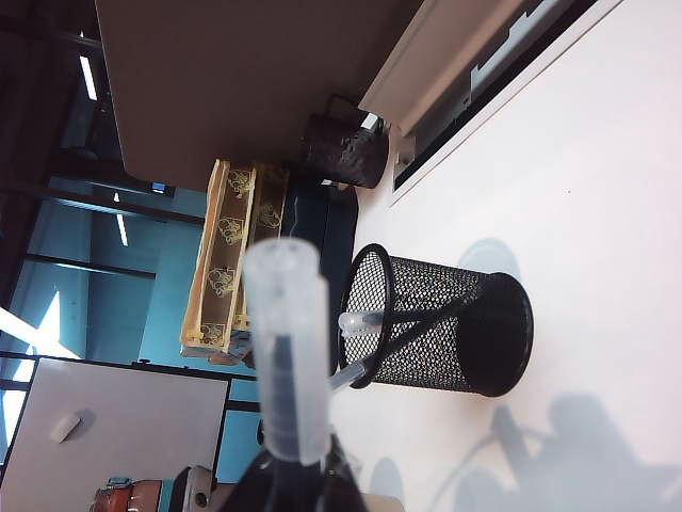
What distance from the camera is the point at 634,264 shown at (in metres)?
0.235

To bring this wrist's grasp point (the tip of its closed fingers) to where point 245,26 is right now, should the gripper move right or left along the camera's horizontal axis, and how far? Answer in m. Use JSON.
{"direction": "left", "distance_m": 0.096}

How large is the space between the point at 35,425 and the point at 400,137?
2327 mm

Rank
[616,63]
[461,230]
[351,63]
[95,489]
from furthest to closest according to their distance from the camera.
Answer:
1. [95,489]
2. [351,63]
3. [461,230]
4. [616,63]

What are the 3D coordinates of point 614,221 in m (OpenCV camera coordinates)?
(0.138, -0.017, 0.252)

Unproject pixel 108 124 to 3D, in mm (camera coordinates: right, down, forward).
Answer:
(-2447, -1331, 4987)

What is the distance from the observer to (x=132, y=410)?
234.2 centimetres

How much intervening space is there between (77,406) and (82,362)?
209 millimetres

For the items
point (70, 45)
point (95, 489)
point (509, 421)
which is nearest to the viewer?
point (509, 421)

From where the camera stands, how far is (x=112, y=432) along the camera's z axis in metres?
2.269

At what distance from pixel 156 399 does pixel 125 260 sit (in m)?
2.594

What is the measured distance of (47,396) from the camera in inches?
87.74

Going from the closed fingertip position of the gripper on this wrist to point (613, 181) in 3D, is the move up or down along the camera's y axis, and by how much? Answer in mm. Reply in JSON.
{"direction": "up", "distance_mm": 75}

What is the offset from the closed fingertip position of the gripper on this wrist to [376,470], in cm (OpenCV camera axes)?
(3.7, 17.2, 37.5)

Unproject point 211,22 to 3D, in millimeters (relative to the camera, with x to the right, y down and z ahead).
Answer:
(-140, -238, 502)

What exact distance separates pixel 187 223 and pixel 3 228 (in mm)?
2536

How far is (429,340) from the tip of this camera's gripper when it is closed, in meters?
0.203

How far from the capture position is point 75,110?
490.2cm

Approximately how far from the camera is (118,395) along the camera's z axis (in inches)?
92.32

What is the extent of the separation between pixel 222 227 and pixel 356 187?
0.658ft

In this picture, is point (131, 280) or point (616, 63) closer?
point (616, 63)

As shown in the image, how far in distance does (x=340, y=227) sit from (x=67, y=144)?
16.839ft

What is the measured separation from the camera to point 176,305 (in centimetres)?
293.6

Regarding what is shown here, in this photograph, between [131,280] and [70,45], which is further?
[131,280]

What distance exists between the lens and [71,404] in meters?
2.253

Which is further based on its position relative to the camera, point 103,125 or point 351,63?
point 103,125

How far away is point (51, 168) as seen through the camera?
187.71 inches
